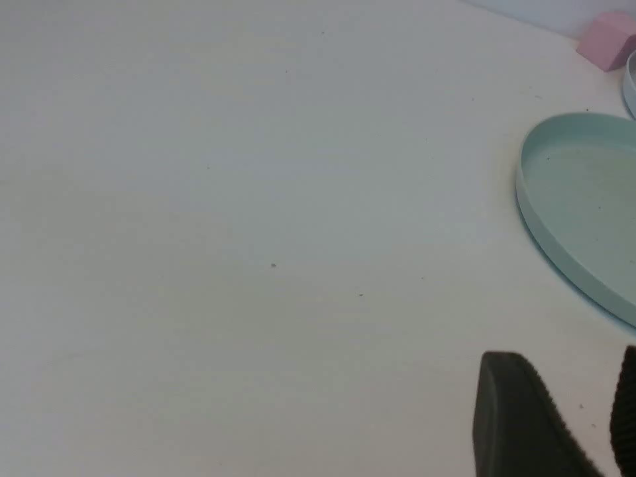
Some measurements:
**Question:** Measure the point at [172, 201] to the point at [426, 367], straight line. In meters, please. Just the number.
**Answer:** 0.140

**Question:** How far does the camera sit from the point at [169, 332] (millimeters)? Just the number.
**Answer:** 236

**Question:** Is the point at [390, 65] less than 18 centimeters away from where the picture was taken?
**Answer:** No.

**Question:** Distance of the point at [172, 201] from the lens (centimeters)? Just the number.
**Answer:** 28.7

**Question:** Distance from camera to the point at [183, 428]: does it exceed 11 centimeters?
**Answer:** Yes.

